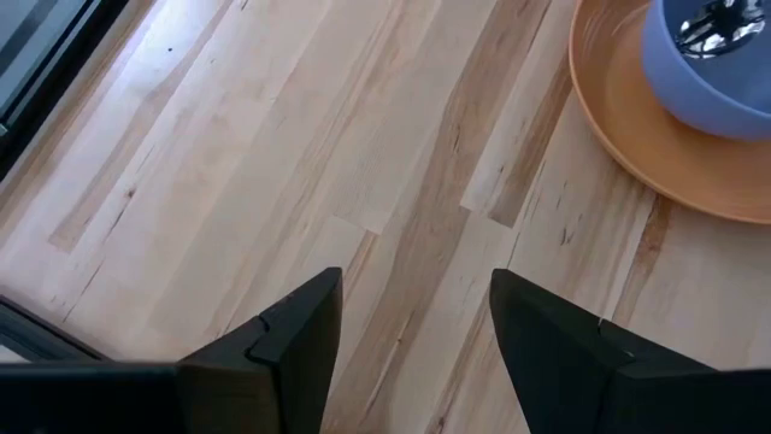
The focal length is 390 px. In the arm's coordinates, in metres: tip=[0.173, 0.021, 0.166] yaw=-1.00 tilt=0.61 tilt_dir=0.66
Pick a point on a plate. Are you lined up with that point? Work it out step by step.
Plate: at (707, 170)
Spot straight below the gripper: (420, 311)
Offset right in the picture ≈ 0.227 m
Offset up in the picture ≈ 0.104 m
Picture right, in the arm's axes = (cos(yaw), sin(yaw)) = (cos(-1.00), sin(-1.00)) = (0.540, -0.841)
Picture up, in the arm's axes = (-sin(yaw), cos(yaw)) = (0.841, 0.540)
Move = offset right × picture right + offset up × picture up = 0.227 × (0.540, -0.841) + 0.104 × (0.841, 0.540) = (0.210, -0.135) m
Goal = tip + move = (0.173, 0.021) + (0.210, -0.135) = (0.383, -0.114) m
Length of the move = √(0.210² + (-0.135)²) = 0.250 m
Lined up (within 0.02 m)? 0.250 ≥ 0.02, so no
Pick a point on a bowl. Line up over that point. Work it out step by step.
Bowl: at (713, 91)
Spot straight below the gripper: (420, 311)
Offset right in the picture ≈ 0.182 m
Offset up in the picture ≈ 0.126 m
Picture right, in the arm's axes = (cos(yaw), sin(yaw)) = (cos(-1.00), sin(-1.00)) = (0.540, -0.841)
Picture up, in the arm's axes = (-sin(yaw), cos(yaw)) = (0.841, 0.540)
Move = offset right × picture right + offset up × picture up = 0.182 × (0.540, -0.841) + 0.126 × (0.841, 0.540) = (0.204, -0.085) m
Goal = tip + move = (0.173, 0.021) + (0.204, -0.085) = (0.377, -0.064) m
Length of the move = √(0.204² + (-0.085)²) = 0.221 m
Lined up to begin with (within 0.02 m)? 0.221 ≥ 0.02, so no
